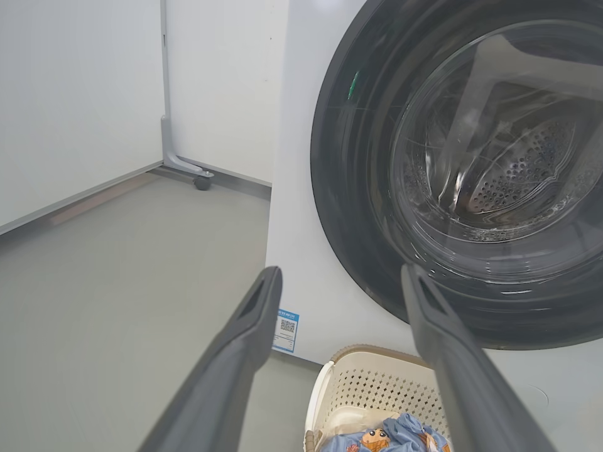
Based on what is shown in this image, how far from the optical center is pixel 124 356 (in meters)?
0.546

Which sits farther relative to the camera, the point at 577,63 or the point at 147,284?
the point at 147,284

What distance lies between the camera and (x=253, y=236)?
0.865 meters

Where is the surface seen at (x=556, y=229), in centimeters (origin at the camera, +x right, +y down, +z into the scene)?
(28.5, 0.4, 31.5)

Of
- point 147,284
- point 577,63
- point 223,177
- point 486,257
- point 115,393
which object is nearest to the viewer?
point 577,63

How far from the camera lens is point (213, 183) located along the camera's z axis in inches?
42.48

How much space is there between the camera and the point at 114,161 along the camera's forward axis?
0.894 metres

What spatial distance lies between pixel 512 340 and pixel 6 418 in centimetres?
67.1

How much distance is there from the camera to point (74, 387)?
1.628ft

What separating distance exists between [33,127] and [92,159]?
0.156 metres

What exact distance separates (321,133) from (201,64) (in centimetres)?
76.8

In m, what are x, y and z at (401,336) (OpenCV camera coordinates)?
(0.145, 0.161, 0.441)

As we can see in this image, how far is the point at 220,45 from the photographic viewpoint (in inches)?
34.00

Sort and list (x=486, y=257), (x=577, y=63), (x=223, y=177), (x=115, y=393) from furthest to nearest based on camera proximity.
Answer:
(x=223, y=177) > (x=115, y=393) > (x=486, y=257) > (x=577, y=63)

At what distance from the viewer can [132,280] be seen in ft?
2.263

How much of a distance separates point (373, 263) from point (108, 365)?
1.539 ft

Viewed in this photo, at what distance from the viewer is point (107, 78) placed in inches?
31.24

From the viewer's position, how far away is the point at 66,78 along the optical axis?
71.0 cm

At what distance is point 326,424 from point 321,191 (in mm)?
340

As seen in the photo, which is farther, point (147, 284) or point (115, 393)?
point (147, 284)

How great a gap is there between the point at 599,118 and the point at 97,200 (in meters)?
1.082

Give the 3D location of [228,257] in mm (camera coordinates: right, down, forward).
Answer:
(-177, 76, 782)

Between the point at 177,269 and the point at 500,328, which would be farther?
the point at 177,269
